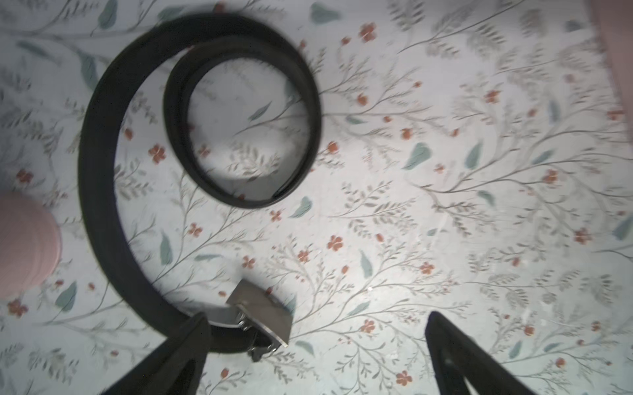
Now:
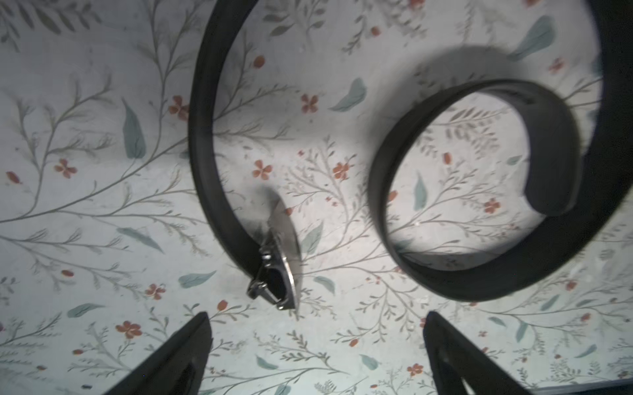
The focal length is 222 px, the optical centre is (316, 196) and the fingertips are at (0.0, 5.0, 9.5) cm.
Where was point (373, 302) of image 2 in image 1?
[348, 361]
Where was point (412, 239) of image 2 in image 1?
[369, 301]
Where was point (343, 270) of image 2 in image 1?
[318, 334]
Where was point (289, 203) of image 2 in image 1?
[269, 283]
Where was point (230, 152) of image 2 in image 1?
[226, 253]
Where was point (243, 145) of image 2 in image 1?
[234, 247]
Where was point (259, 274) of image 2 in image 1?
[254, 341]
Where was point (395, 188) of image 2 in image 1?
[345, 264]
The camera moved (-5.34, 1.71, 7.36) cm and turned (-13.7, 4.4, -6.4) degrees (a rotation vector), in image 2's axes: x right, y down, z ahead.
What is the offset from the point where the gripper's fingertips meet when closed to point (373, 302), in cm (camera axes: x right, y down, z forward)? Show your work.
Match in image 1: (348, 361)
Lens distortion: small
With the camera's turn undone = (348, 361) rotated by (13.7, -4.4, 6.4) degrees = (314, 291)
Disparity in x = 314 - 373 = -59 px
Pixels from centre = 314 - 316 = -2 px
Depth = (focal length * move right - pixels from centre * move ahead) / disparity = (222 * (-5.34) - (-2) * 7.36) / (-59) = (-1185.48 - (-14.72)) / (-59) = -1170.76 / (-59) = 19.8 cm
Right of the camera: about 5.0 cm
Down from the camera: about 8.9 cm
From the fingertips = (right, down, depth) - fingertips = (5.0, 8.9, 19.8) - (0.0, 5.0, 9.5) = (5.0, 3.9, 10.3) cm
If I closed now, would that point be between the fingertips? no
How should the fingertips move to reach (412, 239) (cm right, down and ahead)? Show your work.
Match in image 1: (369, 301)
Lens distortion: small
With the camera's turn undone = (369, 301) rotated by (13.7, -4.4, 6.4) degrees = (340, 245)
Disparity in x = 340 - 412 = -72 px
Pixels from centre = 340 - 316 = 24 px
Depth = (focal length * move right - pixels from centre * move ahead) / disparity = (222 * (-5.34) - 24 * 7.36) / (-72) = (-1185.48 - 176.64) / (-72) = -1362.12 / (-72) = 18.9 cm
Right of the camera: about 8.2 cm
Down from the camera: about 3.4 cm
From the fingertips = (right, down, depth) - fingertips = (8.2, 3.4, 18.9) - (0.0, 5.0, 9.5) = (8.2, -1.6, 9.4) cm
If I closed now, would that point be between the fingertips? no
